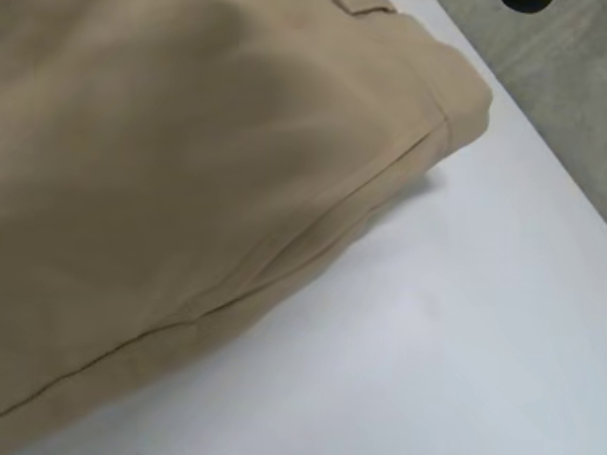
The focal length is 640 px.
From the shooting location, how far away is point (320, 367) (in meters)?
0.230

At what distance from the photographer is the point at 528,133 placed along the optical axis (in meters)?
0.589

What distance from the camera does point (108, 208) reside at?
0.623 ft

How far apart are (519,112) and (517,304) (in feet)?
0.990

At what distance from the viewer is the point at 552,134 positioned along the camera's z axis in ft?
1.997

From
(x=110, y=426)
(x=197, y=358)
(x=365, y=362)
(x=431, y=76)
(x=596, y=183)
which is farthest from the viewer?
(x=596, y=183)

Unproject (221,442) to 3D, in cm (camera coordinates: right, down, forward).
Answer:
(-2.4, 6.3, 18.6)

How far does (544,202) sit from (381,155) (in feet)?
0.967

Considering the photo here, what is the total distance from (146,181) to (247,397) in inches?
2.96

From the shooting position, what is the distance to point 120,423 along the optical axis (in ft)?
0.550

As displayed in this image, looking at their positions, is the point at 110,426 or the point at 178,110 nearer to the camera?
the point at 110,426

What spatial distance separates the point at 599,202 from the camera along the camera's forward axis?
1.929ft

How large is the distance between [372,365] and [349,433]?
34 millimetres

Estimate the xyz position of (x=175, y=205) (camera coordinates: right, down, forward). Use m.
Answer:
(-0.041, -0.007, 0.201)

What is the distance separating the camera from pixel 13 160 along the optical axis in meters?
0.179

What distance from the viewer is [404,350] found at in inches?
10.57

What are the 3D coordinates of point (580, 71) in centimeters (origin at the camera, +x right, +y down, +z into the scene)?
(24.6, -14.0, 59.0)

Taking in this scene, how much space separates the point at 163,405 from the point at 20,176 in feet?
0.256

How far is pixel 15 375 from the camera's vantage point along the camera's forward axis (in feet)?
0.509

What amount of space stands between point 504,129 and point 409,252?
272mm

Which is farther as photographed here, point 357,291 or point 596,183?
point 596,183

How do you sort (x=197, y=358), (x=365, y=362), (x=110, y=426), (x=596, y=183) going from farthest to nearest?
1. (x=596, y=183)
2. (x=365, y=362)
3. (x=197, y=358)
4. (x=110, y=426)

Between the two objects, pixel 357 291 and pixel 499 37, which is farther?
pixel 499 37
